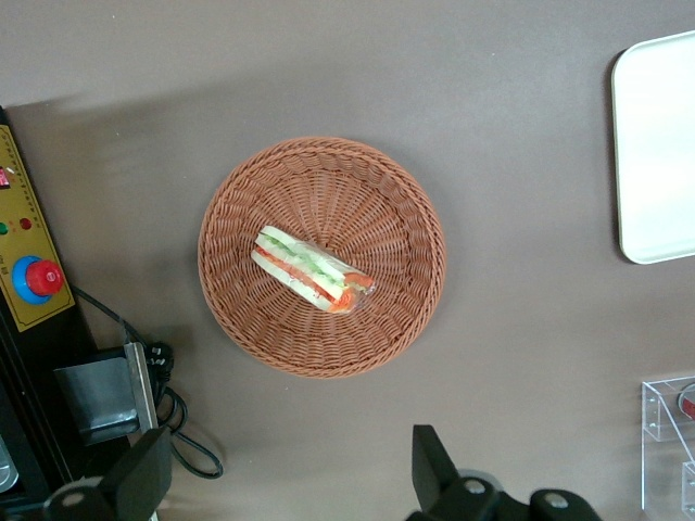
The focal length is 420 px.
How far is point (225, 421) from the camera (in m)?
0.608
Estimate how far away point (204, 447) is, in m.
0.616
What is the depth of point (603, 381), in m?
0.590
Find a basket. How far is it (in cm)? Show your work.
Pixel: (379, 195)
Edge pixels: (198, 257), (445, 257)
Span in pixels = 445 - 198 = 247 px
Real span: about 29.1 cm
Depth = focal length * real span / span in pixels = 420 * 29.1 / 247 = 49.5 cm
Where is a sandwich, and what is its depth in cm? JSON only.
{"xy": [312, 269], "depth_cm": 45.3}
